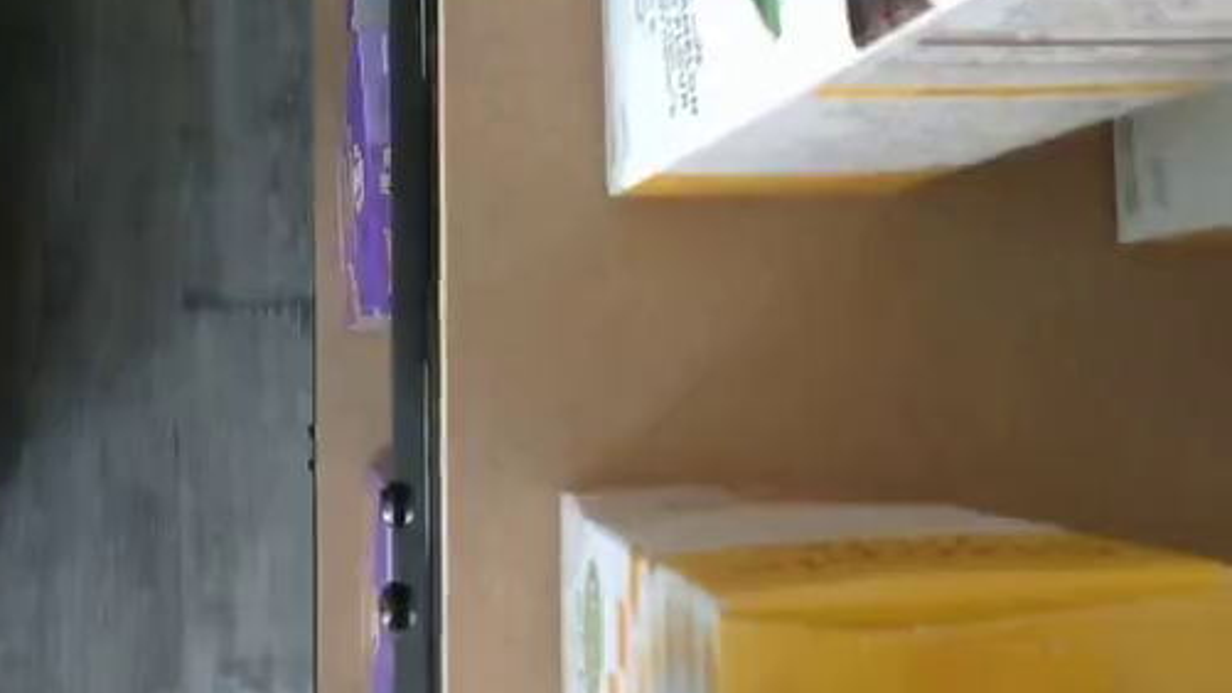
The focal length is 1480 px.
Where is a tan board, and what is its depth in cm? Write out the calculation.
Position in the image: (520, 342)
Edge pixels: (448, 241), (1112, 235)
Span in the image = √((1112 - 448)² + (241 - 235)²) = 664 px
True span ≈ 12.2 cm
Depth = focal length × true span / span in the image = 1480 × 12.2 / 664 = 27.2 cm
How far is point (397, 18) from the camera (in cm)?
31.5
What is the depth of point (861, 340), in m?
0.265
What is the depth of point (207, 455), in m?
0.958
